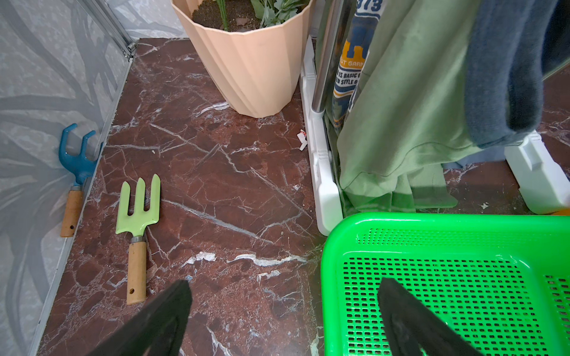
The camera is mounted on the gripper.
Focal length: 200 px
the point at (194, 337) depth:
28.5 centimeters
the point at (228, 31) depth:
31.8 centimeters
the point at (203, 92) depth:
43.0 centimeters
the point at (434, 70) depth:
11.6 centimeters
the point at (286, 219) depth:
34.0 centimeters
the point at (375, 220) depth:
24.3 centimeters
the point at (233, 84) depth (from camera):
30.9 centimeters
